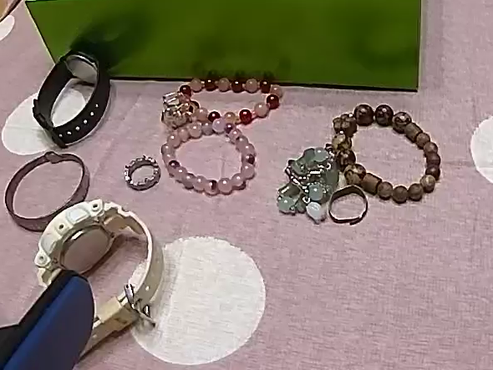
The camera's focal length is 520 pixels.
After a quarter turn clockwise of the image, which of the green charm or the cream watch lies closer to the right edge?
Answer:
the green charm
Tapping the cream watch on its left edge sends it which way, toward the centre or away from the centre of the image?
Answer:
toward the centre
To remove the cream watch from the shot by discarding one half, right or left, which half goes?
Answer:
left
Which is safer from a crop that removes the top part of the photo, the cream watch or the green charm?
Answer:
the cream watch
